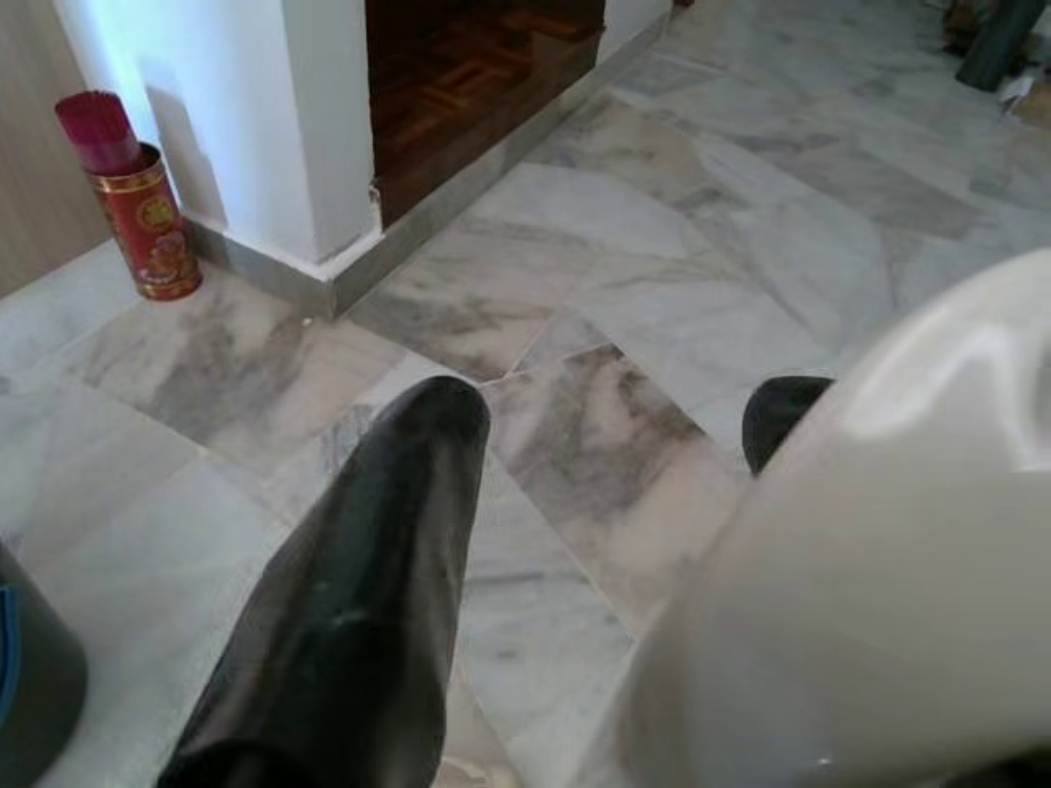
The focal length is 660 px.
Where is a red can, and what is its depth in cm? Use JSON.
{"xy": [137, 201], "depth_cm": 94.2}
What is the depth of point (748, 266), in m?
1.36
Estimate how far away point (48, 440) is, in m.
0.89
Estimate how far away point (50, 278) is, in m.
1.08
